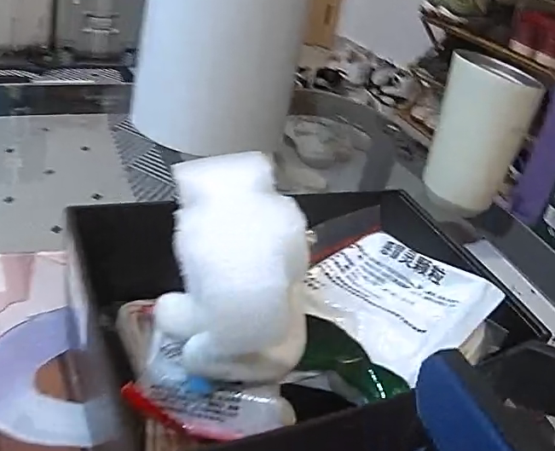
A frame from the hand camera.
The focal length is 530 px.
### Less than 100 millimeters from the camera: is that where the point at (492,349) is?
No

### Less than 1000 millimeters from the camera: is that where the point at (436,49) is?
No

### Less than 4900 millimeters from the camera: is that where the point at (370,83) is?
Yes

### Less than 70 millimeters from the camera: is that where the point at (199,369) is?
No

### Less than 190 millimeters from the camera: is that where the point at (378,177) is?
No

